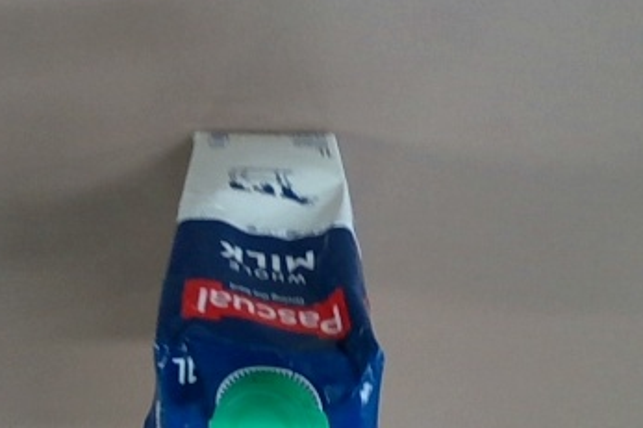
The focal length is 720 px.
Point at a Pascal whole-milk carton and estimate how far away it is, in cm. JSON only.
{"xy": [262, 425], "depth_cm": 21.0}
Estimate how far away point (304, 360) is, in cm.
21.6
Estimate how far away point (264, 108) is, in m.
0.380
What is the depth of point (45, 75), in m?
0.375
